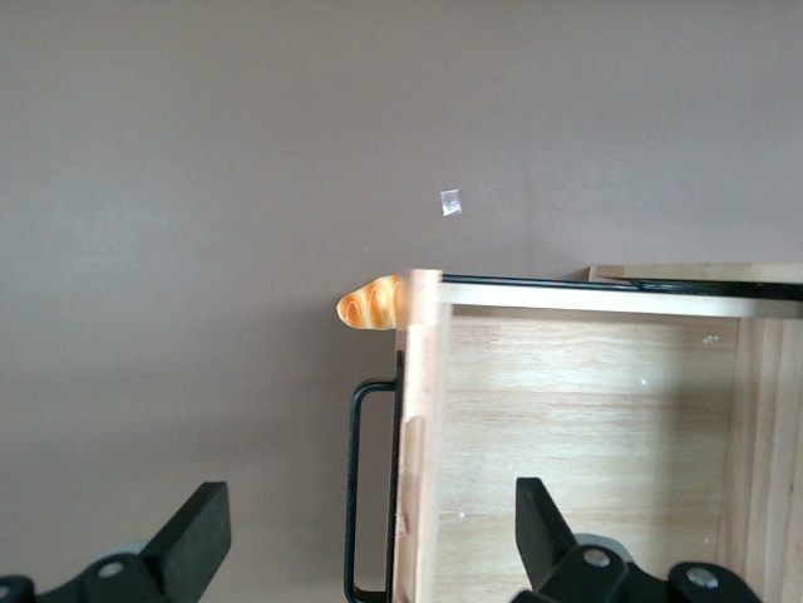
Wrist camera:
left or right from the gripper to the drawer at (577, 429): right
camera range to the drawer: 403 millimeters
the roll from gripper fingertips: 399 millimeters
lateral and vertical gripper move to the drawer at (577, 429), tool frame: 157 millimeters to the right; 86 millimeters down
